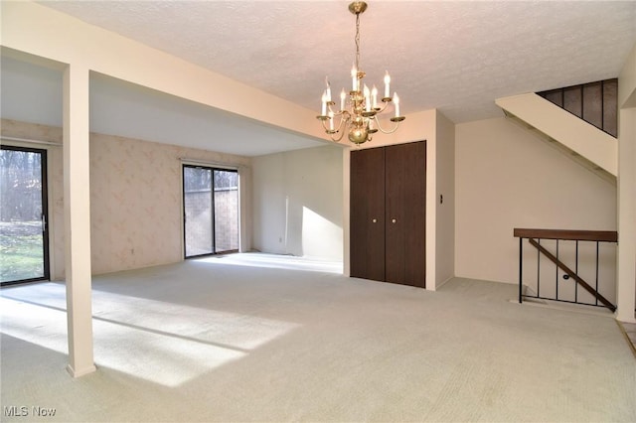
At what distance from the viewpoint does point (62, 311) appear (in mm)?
3521

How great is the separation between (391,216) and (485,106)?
195cm

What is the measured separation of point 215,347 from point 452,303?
2701 millimetres

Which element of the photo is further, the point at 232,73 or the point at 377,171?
the point at 377,171

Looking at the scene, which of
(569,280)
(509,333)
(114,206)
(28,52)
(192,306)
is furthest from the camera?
(114,206)

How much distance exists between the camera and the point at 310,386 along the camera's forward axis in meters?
2.02

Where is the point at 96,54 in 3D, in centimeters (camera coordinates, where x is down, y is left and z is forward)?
(-115, 162, 229)

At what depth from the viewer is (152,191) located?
625 cm

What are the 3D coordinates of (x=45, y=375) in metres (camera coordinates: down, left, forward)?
(1.13, 1.88, 2.16)

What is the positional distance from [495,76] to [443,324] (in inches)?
101

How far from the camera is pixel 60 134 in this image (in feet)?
16.8

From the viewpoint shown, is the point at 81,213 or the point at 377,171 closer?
the point at 81,213

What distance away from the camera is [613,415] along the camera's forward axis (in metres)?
1.73

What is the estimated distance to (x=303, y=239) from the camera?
7.37 metres

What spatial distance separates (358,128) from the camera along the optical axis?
7.97 ft

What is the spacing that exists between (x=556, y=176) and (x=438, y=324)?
290 centimetres

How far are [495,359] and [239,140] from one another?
5.46 meters

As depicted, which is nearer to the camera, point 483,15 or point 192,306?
point 483,15

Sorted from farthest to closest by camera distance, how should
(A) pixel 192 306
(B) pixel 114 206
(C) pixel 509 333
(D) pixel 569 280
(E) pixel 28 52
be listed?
(B) pixel 114 206, (D) pixel 569 280, (A) pixel 192 306, (C) pixel 509 333, (E) pixel 28 52

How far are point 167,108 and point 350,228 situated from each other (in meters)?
3.21

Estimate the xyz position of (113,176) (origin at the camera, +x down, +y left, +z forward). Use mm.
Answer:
(-641, 3710, 5695)

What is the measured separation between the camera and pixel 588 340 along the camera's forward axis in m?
2.69

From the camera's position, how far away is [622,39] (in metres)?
2.53
